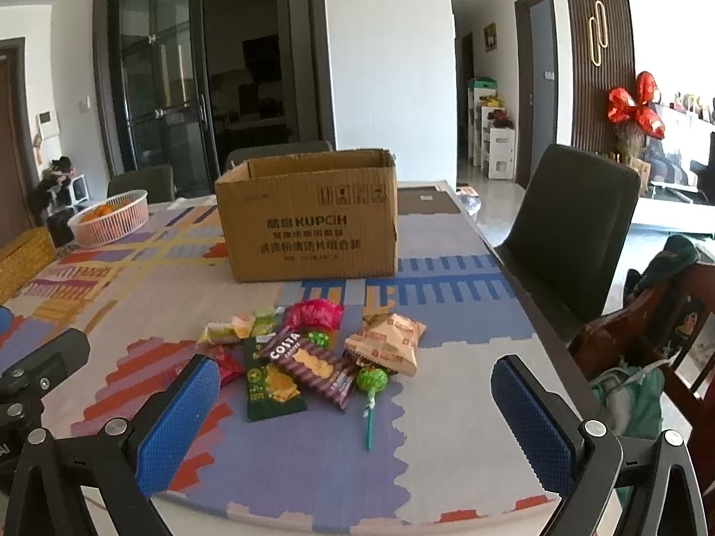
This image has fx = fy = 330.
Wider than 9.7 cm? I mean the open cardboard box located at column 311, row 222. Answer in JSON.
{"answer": true}
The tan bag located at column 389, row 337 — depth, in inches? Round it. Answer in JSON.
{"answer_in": 11}
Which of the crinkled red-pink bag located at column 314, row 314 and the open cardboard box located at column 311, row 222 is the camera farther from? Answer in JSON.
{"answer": "open cardboard box"}
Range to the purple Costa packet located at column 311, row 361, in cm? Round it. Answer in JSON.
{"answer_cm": 28}
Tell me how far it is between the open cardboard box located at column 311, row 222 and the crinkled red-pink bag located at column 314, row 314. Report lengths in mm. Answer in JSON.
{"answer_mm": 123}
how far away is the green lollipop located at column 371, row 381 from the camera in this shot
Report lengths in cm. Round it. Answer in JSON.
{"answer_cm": 27}
